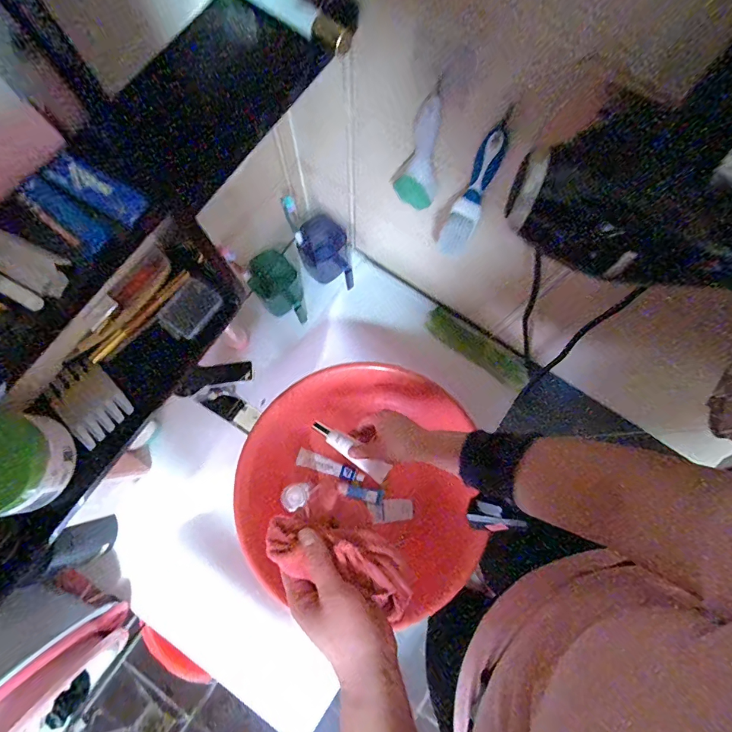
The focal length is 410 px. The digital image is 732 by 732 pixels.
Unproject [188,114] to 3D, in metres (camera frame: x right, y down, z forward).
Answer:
(-0.146, -0.207, 0.336)

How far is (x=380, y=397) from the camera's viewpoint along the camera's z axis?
63.0 cm

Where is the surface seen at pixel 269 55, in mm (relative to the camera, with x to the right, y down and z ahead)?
(-79, -255, 335)

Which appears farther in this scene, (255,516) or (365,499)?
(365,499)

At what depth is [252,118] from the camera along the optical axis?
33.5 cm

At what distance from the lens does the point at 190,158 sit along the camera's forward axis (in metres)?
0.329

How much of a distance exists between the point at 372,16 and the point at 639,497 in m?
0.473

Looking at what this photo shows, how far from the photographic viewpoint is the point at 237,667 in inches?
26.42

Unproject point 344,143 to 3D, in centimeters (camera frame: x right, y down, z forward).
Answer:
(-2.7, -28.6, 52.4)

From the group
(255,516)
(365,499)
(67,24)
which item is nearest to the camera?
(67,24)

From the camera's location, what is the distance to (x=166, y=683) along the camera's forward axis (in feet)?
4.749

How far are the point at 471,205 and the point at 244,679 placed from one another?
791mm

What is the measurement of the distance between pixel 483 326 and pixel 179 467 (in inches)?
23.38

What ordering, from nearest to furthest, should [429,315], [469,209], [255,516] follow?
[469,209], [255,516], [429,315]

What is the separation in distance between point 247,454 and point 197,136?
1.314 ft

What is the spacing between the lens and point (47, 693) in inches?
20.43

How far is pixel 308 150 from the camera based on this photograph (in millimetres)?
575

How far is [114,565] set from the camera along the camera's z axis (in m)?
0.651

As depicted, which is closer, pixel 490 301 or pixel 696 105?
pixel 696 105

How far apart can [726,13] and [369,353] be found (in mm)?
671

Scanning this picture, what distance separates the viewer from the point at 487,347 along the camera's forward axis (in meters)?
0.748

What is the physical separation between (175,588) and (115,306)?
51.1cm

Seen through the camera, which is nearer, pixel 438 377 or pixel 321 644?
pixel 321 644
